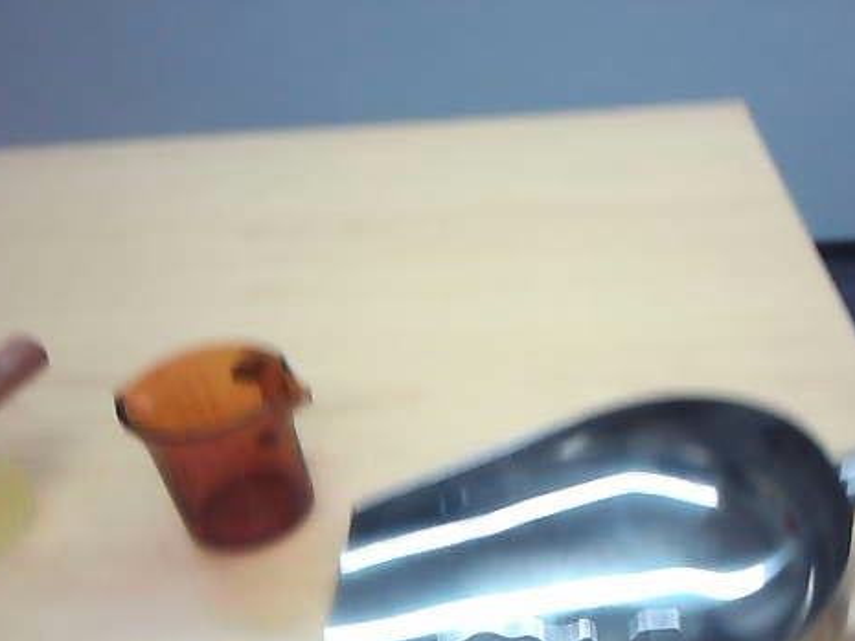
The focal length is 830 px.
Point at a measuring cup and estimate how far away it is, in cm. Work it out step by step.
Pixel: (225, 504)
Edge pixels: (181, 353), (290, 527)
Apparent span = √((290 − 181)² + (527 − 353)²) = 205 px
Real span ≈ 7.8 cm
Distance = focal length × real span / apparent span = 830 × 7.8 / 205 = 31.6 cm
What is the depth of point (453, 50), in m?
1.62
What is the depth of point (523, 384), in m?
0.39
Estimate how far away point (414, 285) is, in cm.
47.3
